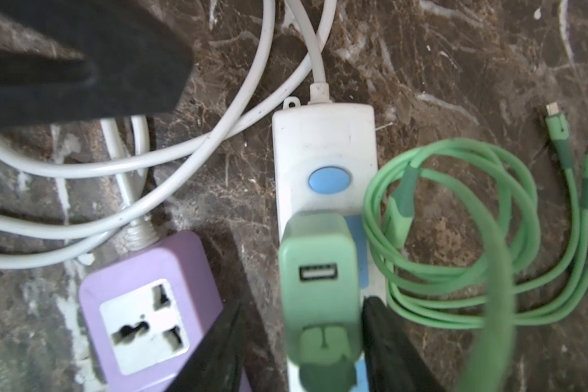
Answer right or left: which side of the strip is the gripper on in the image?

left

If you start at the plug and move toward the strip in the picture, do you go down or up?

up

Does moving the gripper forward 0.03 m result in the fingertips passing the strip?

no

If the plug were pushed to the strip, would it move closer to the viewer or farther from the viewer?

farther

